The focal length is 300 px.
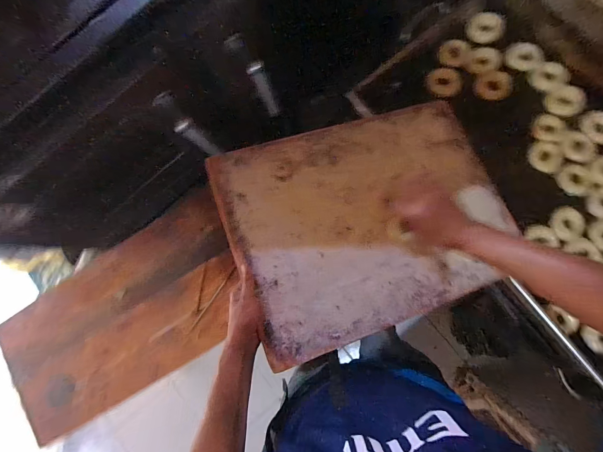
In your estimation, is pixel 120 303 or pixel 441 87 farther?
pixel 120 303

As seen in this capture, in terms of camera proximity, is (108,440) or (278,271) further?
(108,440)

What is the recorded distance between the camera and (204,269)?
0.99m

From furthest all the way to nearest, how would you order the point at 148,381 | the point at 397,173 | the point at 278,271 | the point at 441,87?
the point at 148,381, the point at 441,87, the point at 397,173, the point at 278,271

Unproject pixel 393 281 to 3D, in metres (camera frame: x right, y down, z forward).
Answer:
(0.183, 0.109, 0.601)

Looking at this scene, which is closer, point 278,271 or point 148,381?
point 278,271

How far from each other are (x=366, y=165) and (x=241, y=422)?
535 mm

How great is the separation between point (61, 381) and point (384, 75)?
4.357 ft

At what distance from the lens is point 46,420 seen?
100.2 centimetres

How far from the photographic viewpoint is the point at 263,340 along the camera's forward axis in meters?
0.55

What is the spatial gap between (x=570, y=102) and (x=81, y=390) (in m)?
1.61

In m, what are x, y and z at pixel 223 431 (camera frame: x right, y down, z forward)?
(-0.116, 0.307, 0.463)

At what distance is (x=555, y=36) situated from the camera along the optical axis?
0.72m

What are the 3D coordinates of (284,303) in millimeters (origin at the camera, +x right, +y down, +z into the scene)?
(-30, 143, 568)

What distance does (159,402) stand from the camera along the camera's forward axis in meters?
1.79

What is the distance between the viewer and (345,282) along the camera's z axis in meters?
0.59

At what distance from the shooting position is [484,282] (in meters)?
0.61

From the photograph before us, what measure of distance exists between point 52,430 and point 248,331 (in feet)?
3.21

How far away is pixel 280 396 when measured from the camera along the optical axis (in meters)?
0.68

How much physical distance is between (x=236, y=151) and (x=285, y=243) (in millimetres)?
224

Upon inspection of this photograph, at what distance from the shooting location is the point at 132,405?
171.2 centimetres

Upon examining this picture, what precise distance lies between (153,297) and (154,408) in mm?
1166

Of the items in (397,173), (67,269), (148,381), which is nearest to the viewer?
(397,173)
